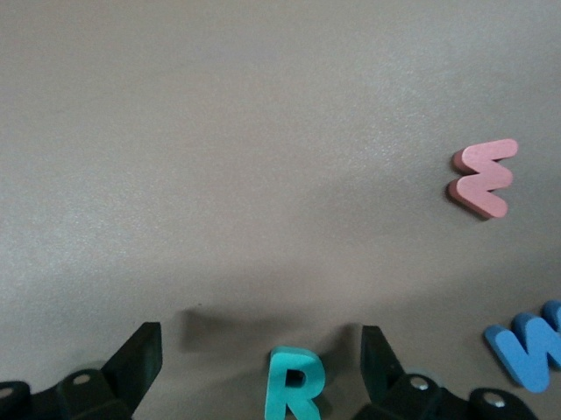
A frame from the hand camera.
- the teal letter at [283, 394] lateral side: right
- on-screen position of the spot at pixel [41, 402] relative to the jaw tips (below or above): below
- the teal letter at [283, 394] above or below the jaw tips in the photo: below
